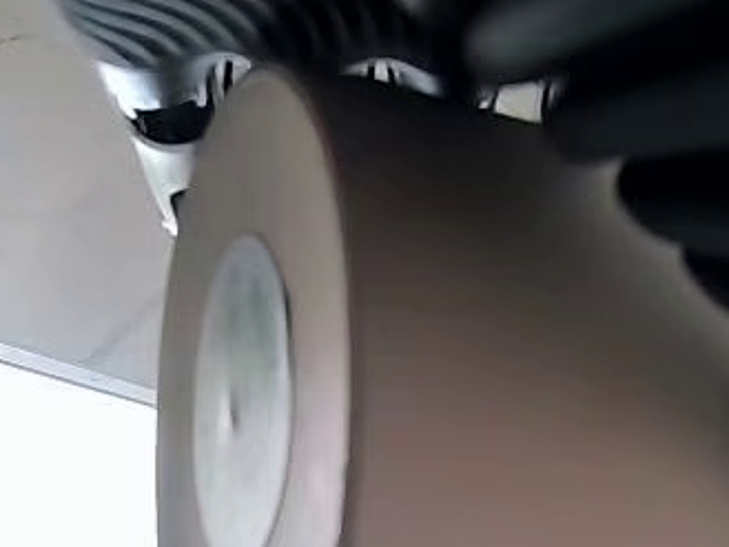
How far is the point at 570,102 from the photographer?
6.7cm

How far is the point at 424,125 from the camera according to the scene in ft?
0.269

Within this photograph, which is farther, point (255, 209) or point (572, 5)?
point (255, 209)

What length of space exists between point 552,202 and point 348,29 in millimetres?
34

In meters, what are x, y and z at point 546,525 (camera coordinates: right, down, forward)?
(0.019, 0.026, 0.068)

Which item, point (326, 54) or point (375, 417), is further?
point (326, 54)

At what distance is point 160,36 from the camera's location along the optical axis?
0.328ft

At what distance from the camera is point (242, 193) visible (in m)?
0.091

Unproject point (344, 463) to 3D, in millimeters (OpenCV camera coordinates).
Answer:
(-2, 18, 63)

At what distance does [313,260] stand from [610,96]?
0.104 ft

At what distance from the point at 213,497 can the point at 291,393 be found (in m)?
0.027

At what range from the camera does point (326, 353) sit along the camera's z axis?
0.068 meters

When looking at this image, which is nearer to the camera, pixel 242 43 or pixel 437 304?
pixel 437 304

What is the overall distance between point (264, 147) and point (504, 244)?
1.21 inches

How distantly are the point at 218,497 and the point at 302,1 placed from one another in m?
0.061

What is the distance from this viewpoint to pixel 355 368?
6.5cm

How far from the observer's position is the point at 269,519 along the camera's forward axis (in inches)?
2.89

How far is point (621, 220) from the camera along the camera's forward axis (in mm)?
81

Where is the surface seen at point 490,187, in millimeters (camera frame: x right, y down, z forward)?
(14, -9, 79)

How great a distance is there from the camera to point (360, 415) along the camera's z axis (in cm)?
6.4
